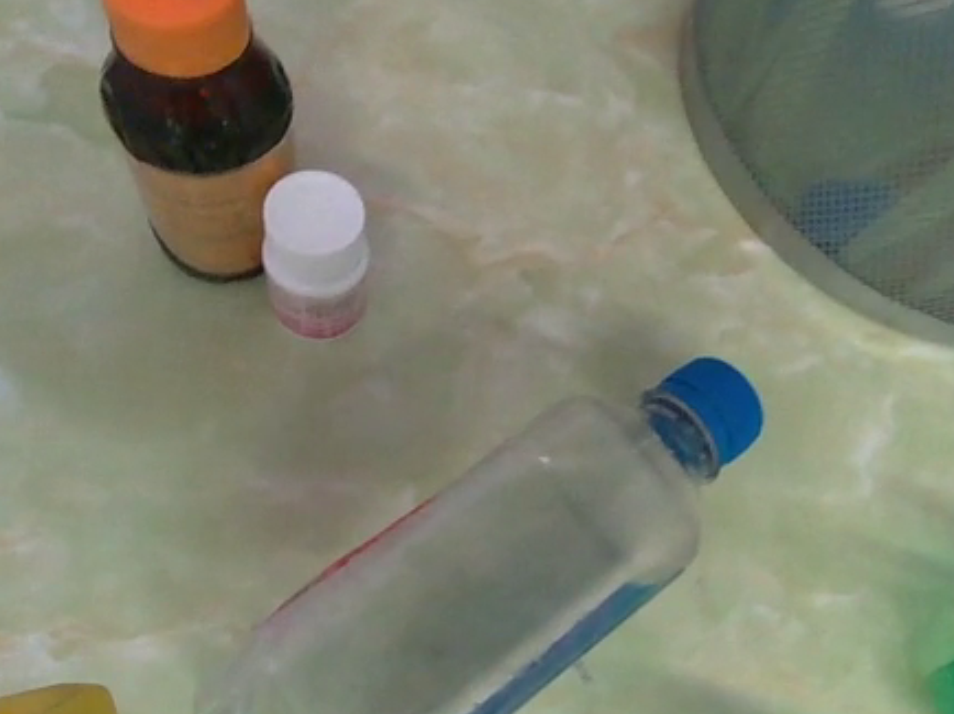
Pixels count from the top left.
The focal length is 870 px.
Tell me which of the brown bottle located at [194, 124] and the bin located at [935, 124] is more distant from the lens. the bin
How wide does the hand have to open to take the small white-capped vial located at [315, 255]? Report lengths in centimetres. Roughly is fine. 3 centimetres
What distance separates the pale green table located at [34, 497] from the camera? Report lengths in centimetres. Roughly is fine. 23 centimetres
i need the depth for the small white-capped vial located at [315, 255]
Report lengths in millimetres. 221 millimetres
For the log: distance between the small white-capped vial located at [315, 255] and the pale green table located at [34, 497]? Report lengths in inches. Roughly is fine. 4 inches
